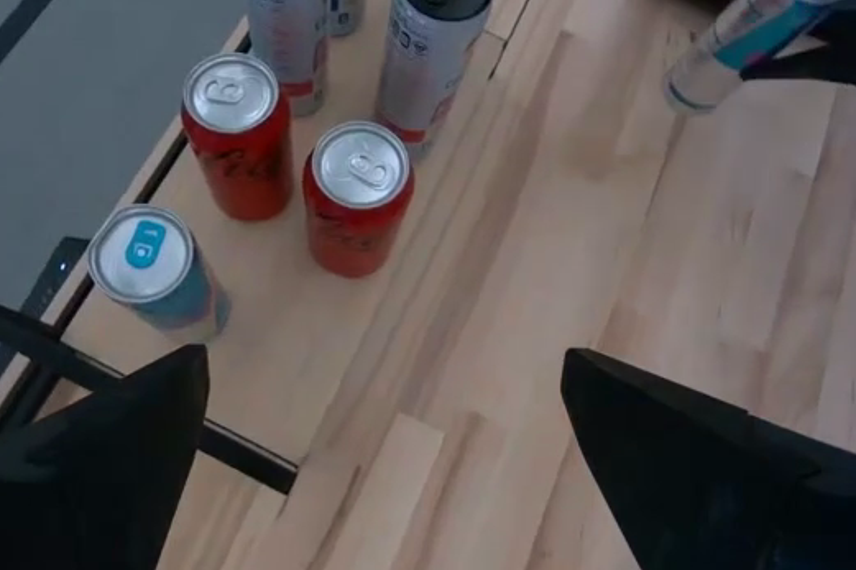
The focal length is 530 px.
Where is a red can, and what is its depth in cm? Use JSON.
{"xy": [234, 109], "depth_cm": 30.2}
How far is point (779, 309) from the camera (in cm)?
46.6
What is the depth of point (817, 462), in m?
0.06
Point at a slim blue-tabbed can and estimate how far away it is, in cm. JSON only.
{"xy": [148, 270], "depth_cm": 26.3}
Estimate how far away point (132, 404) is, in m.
0.07
